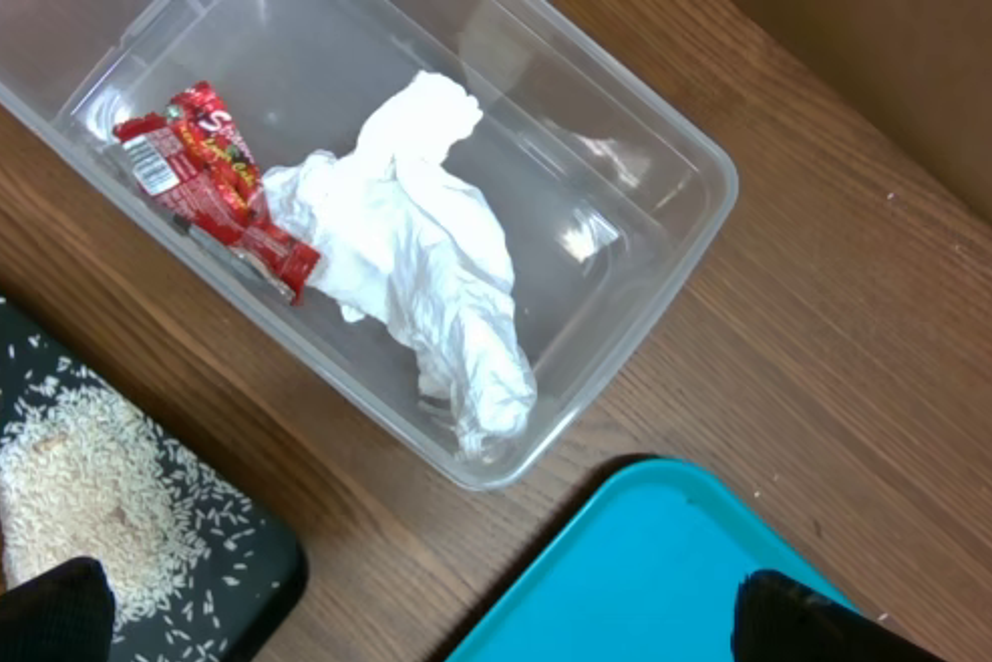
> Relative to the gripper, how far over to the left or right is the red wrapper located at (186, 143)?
13.0 cm to the left
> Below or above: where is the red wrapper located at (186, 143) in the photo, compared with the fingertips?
Above
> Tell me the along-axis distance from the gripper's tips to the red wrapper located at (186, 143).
Approx. 29.6 cm
